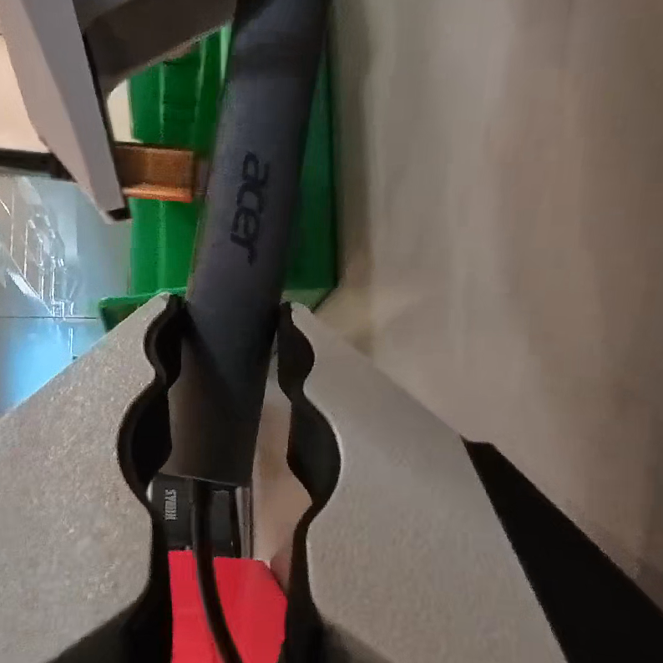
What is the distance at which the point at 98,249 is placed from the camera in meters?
4.074

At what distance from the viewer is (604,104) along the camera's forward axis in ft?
0.412

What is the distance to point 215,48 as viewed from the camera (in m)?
0.433

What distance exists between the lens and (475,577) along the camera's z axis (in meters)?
0.077

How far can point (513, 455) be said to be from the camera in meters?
0.148

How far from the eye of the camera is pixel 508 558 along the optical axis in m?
0.080

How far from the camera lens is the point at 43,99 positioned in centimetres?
13.3

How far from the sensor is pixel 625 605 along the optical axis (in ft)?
0.250

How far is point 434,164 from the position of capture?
195 millimetres
